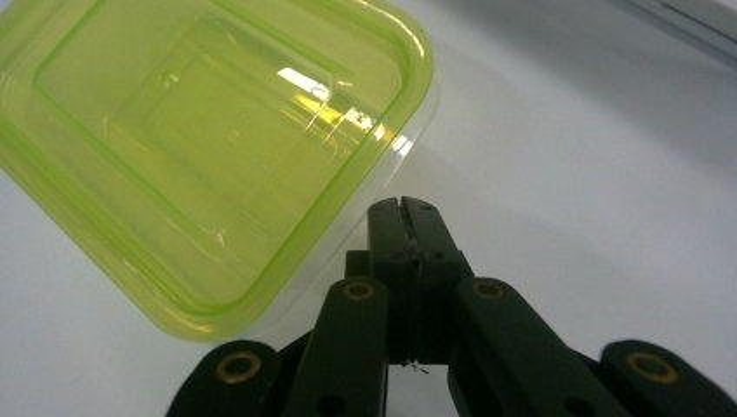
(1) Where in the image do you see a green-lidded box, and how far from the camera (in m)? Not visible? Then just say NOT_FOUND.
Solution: (209,131), 0.169 m
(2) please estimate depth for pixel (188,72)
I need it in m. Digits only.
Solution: 0.178
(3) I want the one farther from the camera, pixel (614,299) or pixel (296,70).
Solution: pixel (296,70)
